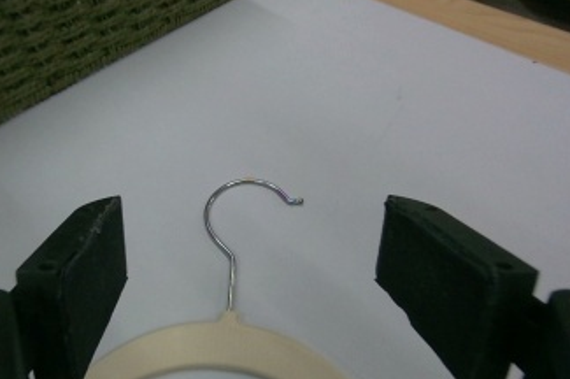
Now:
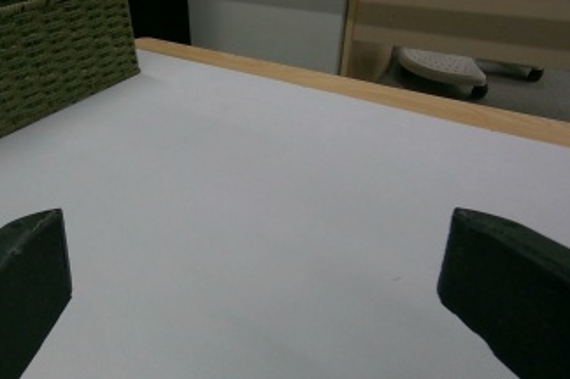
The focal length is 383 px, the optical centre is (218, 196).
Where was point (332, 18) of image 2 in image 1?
out of view
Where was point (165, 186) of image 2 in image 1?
[328, 283]
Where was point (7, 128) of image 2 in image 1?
[40, 95]
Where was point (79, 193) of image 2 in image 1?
[170, 273]
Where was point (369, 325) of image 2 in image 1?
out of view
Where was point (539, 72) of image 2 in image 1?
out of view
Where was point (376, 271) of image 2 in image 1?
out of view
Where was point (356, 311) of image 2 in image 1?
out of view
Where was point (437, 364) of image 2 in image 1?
out of view
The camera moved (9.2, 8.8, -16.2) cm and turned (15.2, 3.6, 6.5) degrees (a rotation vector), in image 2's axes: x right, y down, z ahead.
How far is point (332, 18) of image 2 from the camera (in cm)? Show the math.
In image 1: out of view, so can't triangulate
Depth by eye ≈ 139.0 cm
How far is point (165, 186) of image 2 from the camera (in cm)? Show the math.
In image 1: (328, 283)
Lens distortion: small
With the camera's turn undone = (328, 283) rotated by (-15.2, -3.6, -6.5) degrees = (328, 383)
Parallax in y = 383 − 186 = 197 px
Pixels from centre = 383 − 196 = 187 px
Depth = (focal length × move down − pixels from centre × move ahead) ÷ parallax = (383 × 8.8 − 187 × (-16.2)) ÷ 197 = (3370.4 − (-3029.4)) ÷ 197 = 6399.8 ÷ 197 = 32.5 cm
